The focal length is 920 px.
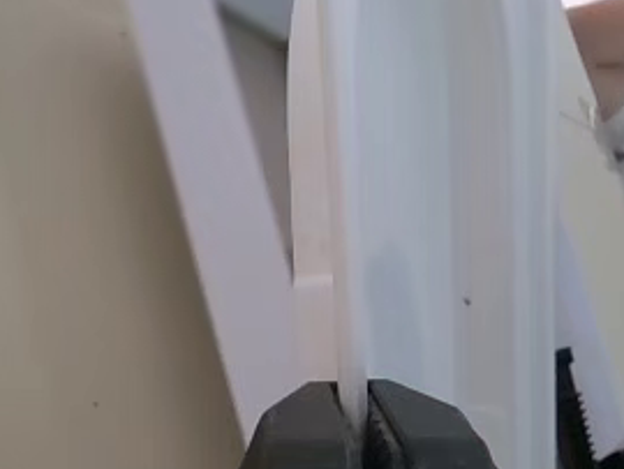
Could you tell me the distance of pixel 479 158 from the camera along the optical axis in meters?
0.164

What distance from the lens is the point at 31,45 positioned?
8.58 inches

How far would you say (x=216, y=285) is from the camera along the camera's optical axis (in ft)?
0.665

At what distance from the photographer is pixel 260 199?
20.0 centimetres

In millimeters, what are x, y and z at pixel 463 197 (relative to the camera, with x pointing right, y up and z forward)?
(26, 6, 162)

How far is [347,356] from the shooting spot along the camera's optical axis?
0.094m

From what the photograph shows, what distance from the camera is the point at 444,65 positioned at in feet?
0.527

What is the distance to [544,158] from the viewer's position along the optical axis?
0.179m

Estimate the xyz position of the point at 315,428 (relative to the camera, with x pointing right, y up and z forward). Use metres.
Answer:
(0.000, -0.017, 0.080)

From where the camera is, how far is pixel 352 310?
96 mm

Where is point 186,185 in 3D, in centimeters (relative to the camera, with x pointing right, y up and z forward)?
(-2.9, 1.1, 20.8)

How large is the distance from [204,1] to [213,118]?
1.09 inches

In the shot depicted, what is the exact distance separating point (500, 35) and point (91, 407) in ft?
0.366

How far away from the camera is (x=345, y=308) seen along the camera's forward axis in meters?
0.096

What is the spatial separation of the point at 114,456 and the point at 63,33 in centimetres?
10.6

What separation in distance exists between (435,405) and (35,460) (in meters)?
0.117

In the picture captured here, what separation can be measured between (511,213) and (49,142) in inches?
4.19

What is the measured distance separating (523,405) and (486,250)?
0.103ft
